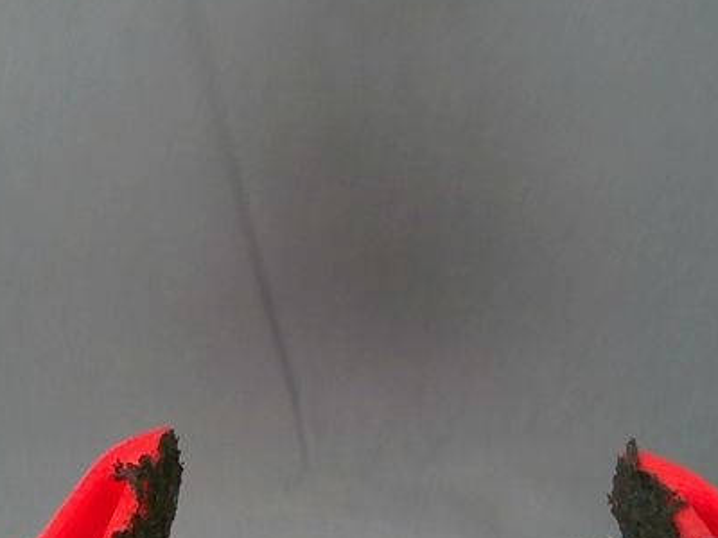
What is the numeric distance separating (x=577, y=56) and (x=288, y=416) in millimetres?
170

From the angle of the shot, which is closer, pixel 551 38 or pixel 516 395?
pixel 551 38

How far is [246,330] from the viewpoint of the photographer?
264mm

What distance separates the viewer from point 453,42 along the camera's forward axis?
228 mm

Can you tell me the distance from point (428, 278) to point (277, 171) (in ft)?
0.22

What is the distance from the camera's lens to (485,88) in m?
0.23

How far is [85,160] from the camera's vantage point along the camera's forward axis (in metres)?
0.23

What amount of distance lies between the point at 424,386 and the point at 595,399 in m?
0.07

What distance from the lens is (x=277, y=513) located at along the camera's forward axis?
11.84 inches

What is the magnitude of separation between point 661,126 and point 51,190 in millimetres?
210

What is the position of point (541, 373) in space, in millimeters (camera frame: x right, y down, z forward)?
(73, 42, 282)

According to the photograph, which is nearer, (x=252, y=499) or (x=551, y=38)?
(x=551, y=38)

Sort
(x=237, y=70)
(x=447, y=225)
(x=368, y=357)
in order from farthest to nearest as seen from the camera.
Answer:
(x=368, y=357) → (x=447, y=225) → (x=237, y=70)

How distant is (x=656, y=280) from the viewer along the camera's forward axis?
0.881 feet

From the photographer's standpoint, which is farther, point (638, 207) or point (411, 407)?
point (411, 407)

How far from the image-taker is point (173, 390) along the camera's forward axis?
27.2 centimetres

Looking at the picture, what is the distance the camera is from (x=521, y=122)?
0.24 m

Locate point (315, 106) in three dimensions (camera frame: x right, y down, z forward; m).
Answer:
(-0.015, -0.053, 0.234)

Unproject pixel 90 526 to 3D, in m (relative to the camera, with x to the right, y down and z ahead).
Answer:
(-0.029, 0.027, 0.072)

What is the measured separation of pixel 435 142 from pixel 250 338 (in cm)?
10.0

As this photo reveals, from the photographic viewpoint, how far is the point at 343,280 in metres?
0.26

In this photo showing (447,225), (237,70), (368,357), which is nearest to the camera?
(237,70)

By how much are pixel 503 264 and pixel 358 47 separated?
94 mm
